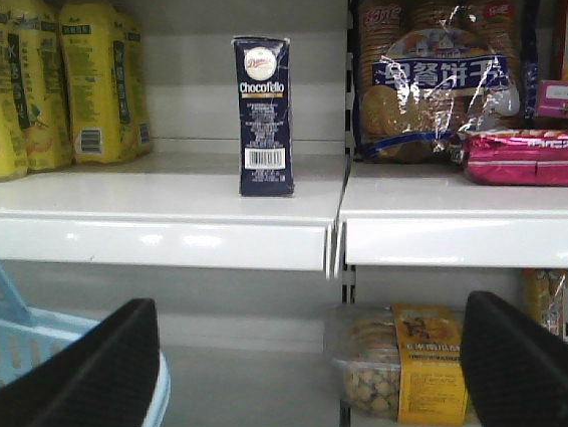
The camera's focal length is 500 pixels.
How far away along the pointing direction is the light blue basket at (27, 334) from the gripper fingertips, in m?

Roughly 0.227 metres.

is the handle at (10, 307) on the gripper's right side
Write 1 for yes and 0 for no.

0

What side-to-side motion aligns the claw with the light blue basket at (27, 334), in m?

0.216 metres left or so.

How far forward until the jaws are level with the handle at (10, 307), in m?

Approx. 0.223 metres.

